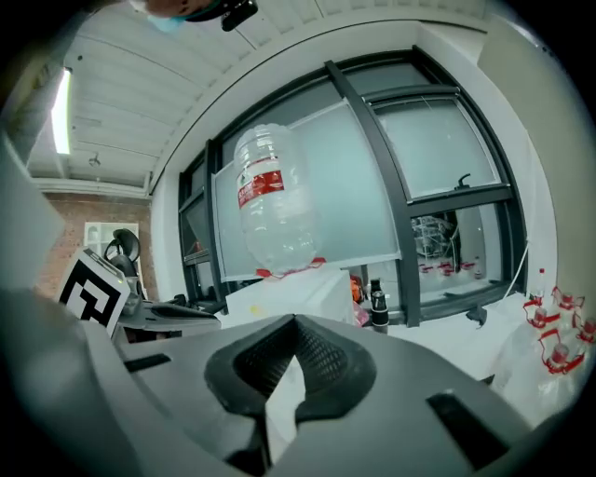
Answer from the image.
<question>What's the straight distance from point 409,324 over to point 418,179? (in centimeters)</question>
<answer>Around 83.9cm</answer>
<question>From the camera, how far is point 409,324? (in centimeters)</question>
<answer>Around 60.6cm</answer>
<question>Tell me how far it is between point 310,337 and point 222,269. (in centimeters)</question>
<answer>Around 155.0cm</answer>
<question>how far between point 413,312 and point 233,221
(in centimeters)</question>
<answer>Around 157.0cm</answer>
